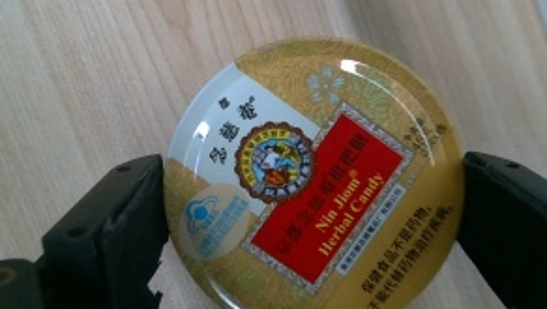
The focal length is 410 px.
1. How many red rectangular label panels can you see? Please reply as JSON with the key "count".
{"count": 1}
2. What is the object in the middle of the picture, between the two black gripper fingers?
A round tin of herbal candy
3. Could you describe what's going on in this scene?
A round, mostly gold Nin Jiom Herbal Candy container sits between two black gripper fingers, one on each side. Its lid has a red label, a colorful round emblem and Chinese writing. Behind it is a light surface with a wood-grain look.
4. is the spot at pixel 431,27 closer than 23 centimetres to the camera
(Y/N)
Y
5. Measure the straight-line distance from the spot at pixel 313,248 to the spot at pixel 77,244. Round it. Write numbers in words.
Four centimetres
